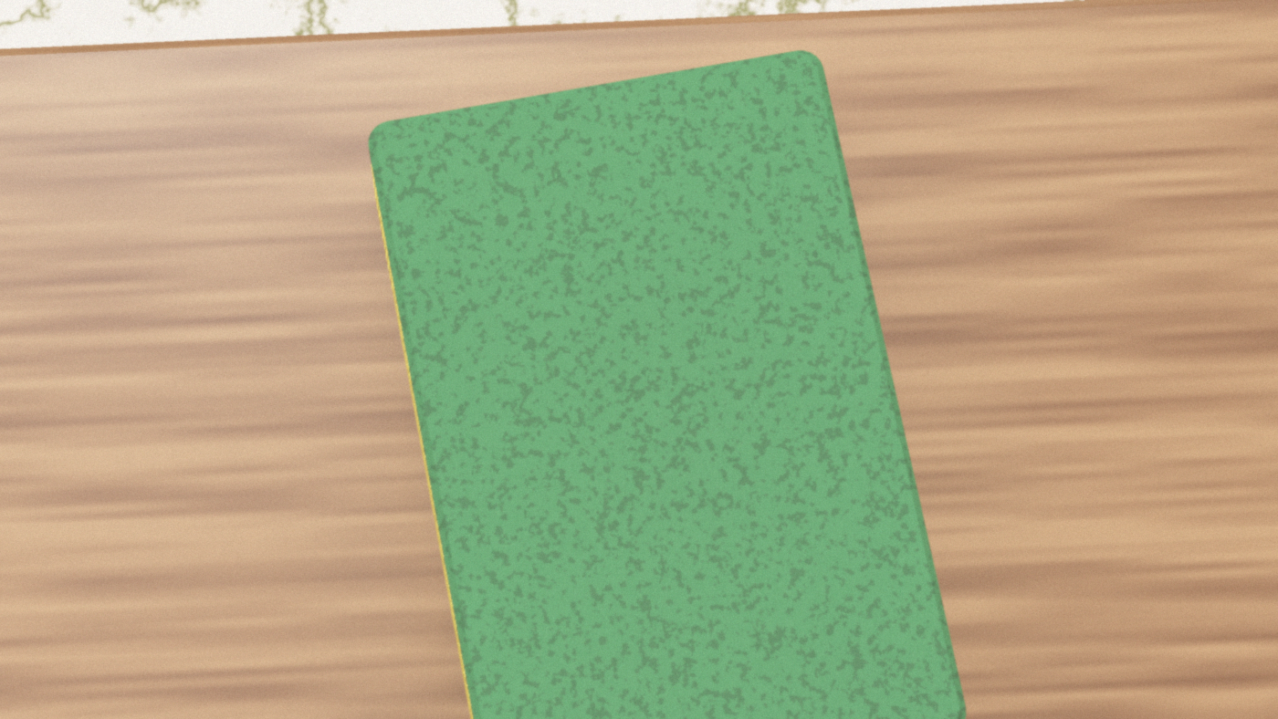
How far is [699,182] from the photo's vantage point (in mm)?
510

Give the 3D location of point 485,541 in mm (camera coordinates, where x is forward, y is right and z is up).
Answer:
(494, -20, -24)

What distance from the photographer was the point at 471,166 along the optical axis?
1.672 feet

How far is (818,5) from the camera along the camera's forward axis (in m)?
1.47

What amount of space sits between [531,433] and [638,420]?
0.01 metres

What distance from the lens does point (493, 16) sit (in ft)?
4.80

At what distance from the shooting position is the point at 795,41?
0.54 metres

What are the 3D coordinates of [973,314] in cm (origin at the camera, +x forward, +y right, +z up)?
(53.0, 4.7, 0.6)

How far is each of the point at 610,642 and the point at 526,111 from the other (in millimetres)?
74

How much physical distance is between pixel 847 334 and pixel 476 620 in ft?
0.20

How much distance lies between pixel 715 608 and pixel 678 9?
98.8cm

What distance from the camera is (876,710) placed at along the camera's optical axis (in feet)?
1.60

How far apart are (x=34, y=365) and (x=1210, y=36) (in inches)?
6.82

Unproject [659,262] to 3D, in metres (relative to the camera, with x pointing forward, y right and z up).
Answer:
(0.506, 0.003, 0.013)

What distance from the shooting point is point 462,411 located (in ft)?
1.64

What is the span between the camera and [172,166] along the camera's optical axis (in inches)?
21.04

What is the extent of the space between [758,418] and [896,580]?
28 millimetres

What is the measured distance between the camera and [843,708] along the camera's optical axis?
48.8cm
